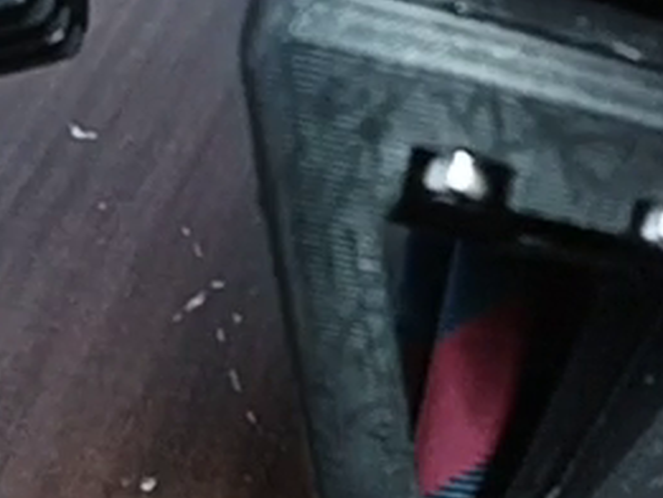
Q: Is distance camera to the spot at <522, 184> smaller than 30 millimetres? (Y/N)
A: N
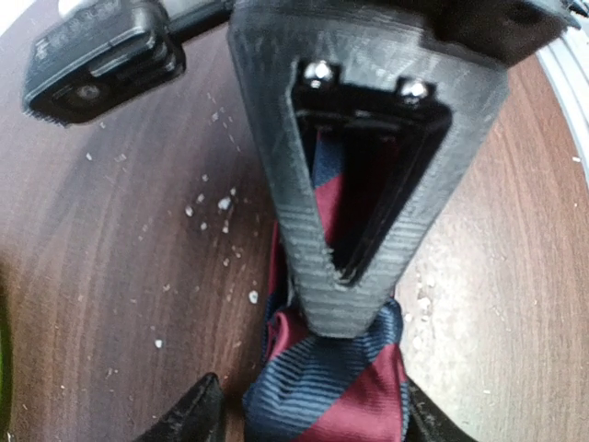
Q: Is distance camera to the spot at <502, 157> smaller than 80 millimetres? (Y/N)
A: N
